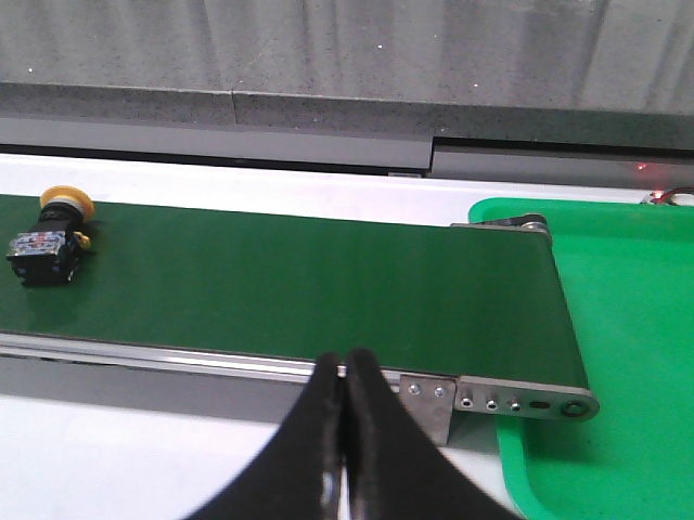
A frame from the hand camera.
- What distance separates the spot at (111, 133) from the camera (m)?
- approx. 0.627 meters
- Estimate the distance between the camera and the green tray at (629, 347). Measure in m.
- approx. 0.421 meters
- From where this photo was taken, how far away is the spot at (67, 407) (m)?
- approx. 0.387 meters
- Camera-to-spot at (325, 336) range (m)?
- approx. 0.346 meters
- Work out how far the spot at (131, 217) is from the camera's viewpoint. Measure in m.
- approx. 0.449 meters
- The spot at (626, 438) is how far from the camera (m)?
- approx. 0.359 meters
